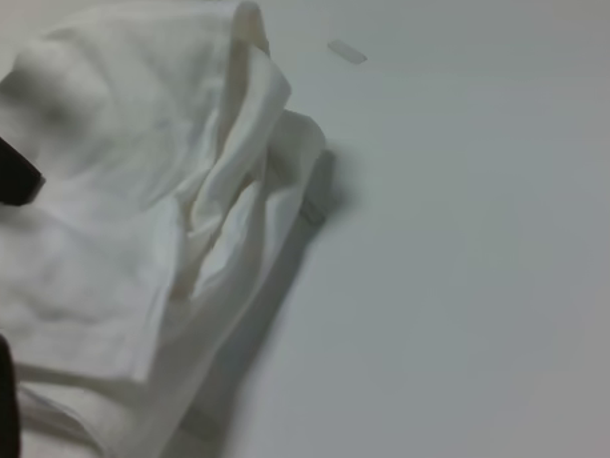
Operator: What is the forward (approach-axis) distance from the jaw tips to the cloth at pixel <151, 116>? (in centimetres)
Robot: Roughly 28.7 cm ahead of the tips.
